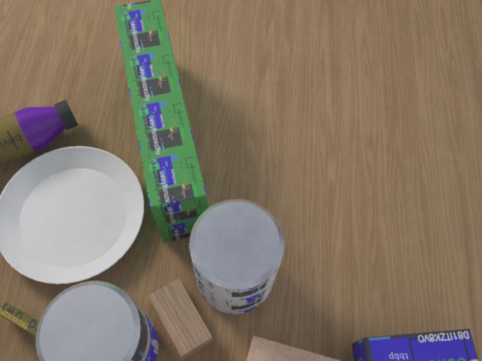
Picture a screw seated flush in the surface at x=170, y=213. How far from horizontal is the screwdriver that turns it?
0°
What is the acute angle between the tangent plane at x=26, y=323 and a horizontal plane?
0°
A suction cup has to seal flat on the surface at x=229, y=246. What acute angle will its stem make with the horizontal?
90°
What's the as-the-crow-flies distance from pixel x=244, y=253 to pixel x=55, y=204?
0.23 metres
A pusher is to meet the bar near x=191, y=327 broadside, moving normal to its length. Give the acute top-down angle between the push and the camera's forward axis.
58°
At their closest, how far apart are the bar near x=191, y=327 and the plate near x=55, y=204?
0.05 metres
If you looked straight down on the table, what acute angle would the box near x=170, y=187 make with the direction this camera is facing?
17°
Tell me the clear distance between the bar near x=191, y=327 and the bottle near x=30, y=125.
0.20 metres
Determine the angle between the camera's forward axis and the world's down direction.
25°
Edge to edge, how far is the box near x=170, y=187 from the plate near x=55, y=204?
0.01 metres
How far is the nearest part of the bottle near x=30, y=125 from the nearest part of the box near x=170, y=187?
0.06 metres
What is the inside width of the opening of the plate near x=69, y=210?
0.14 metres
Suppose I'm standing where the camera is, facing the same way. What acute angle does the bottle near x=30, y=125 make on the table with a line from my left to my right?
29°
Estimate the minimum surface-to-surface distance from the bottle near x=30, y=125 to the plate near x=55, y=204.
0.01 metres
